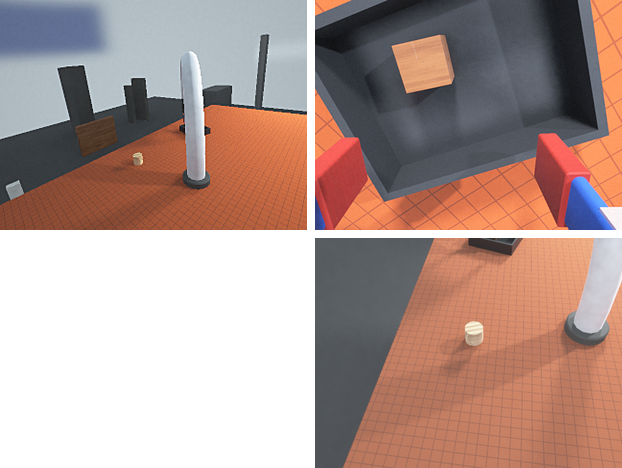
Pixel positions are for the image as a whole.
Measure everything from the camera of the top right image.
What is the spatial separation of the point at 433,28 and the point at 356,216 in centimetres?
16.2

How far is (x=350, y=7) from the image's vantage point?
0.313ft

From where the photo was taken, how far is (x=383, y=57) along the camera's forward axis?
13.1cm

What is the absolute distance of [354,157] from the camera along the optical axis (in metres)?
0.096

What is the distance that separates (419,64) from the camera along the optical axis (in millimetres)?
108

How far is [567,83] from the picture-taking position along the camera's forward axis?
136 millimetres

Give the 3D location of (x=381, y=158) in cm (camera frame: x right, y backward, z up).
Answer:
(-5.5, -13.6, -2.7)

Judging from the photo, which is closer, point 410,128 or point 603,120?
point 603,120

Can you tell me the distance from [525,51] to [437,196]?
0.126 m

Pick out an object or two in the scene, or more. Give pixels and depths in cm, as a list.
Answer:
- block (424,63): 10.8 cm
- tray (487,99): 14.0 cm

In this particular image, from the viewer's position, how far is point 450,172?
12.7 cm

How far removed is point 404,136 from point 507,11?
10.3 cm

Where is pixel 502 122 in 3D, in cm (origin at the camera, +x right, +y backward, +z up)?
(2.3, -14.6, -0.5)

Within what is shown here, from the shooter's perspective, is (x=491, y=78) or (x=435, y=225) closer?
(x=491, y=78)

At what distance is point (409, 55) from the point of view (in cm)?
10.7

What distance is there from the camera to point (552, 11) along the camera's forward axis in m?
0.122

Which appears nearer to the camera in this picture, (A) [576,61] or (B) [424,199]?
(A) [576,61]

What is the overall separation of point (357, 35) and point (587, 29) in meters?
0.123
